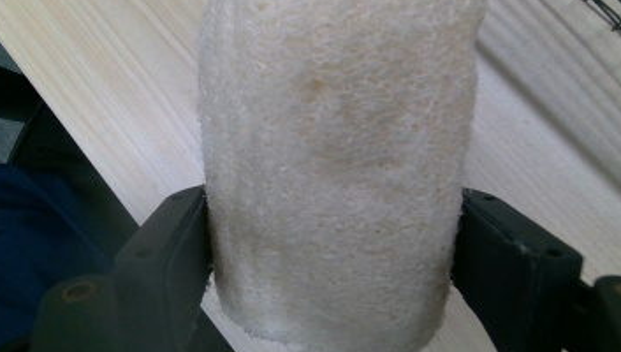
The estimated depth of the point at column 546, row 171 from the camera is 14.7 centimetres.
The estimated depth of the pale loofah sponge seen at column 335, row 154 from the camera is 6.9 centimetres.
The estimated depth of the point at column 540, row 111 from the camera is 14.6 centimetres.
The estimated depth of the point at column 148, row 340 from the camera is 6.7 centimetres.
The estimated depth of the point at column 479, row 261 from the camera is 8.5 centimetres.
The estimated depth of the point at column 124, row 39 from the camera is 19.5 centimetres.
